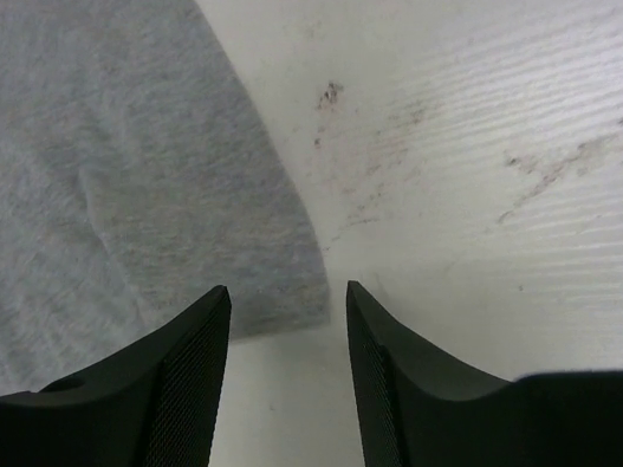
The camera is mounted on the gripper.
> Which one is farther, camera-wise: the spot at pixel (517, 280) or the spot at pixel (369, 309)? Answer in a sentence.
It would be the spot at pixel (517, 280).
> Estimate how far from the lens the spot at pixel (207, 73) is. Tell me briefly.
Around 19.2 cm.
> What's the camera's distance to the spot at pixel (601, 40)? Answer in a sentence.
It's roughly 14.3 cm from the lens.
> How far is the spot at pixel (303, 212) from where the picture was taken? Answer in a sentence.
That's 18.1 cm.
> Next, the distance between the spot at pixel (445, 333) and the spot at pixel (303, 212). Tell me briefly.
Roughly 6.8 cm in a straight line.
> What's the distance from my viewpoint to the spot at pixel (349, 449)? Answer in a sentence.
It's about 17.9 cm away.
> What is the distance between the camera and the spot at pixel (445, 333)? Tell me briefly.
Looks like 16.4 cm.
